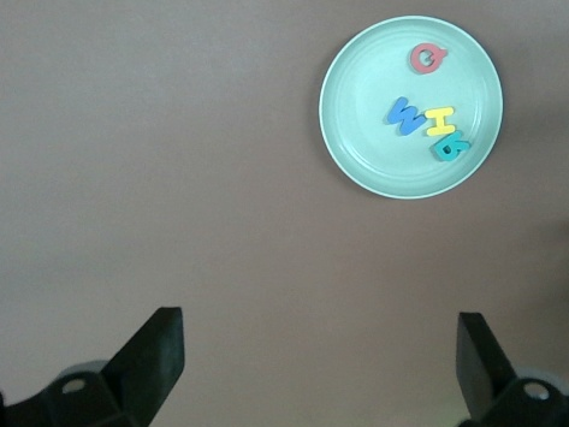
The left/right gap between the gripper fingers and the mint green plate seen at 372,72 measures 34 mm to the right.
